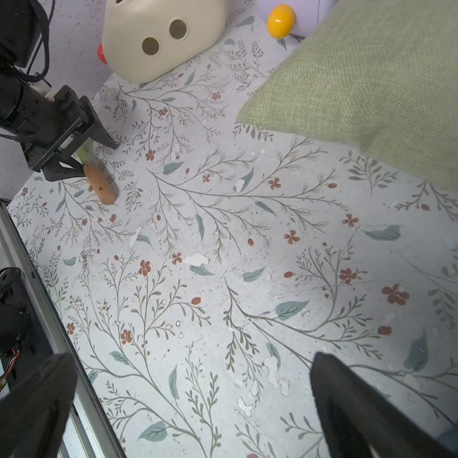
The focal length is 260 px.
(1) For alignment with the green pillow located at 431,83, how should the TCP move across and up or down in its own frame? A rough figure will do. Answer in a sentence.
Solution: You'd move 137 mm to the right and 90 mm up.
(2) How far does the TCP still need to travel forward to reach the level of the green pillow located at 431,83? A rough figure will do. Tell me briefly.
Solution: About 105 mm, forward only.
